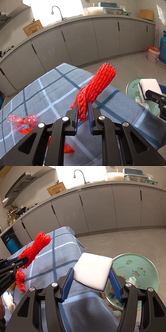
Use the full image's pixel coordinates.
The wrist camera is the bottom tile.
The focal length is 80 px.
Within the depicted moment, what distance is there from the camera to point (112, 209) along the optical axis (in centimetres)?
92.8

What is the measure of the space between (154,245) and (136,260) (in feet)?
2.67

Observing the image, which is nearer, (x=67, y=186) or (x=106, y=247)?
(x=106, y=247)

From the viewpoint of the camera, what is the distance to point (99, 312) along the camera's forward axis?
0.343 feet

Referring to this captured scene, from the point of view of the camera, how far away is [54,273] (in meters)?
0.20

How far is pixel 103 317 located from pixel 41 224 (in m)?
1.45

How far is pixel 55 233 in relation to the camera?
0.43m

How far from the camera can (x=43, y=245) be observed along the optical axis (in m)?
0.16

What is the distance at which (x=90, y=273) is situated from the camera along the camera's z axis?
11.2 cm

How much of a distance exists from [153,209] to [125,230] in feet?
2.01

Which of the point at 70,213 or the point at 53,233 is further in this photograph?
the point at 70,213

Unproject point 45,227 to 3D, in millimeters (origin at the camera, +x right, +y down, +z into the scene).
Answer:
(-649, -363, 1249)

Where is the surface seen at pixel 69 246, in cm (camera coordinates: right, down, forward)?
(-4.7, -0.9, 28.3)

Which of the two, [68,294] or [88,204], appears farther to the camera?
[88,204]

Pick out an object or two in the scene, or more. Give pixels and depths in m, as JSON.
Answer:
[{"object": "white sponge", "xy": [92, 270], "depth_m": 0.115}, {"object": "teal basin", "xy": [142, 268], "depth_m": 0.275}]

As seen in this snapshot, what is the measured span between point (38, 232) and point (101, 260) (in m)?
1.53

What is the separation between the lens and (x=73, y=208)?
99.3 centimetres

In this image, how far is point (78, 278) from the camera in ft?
0.37
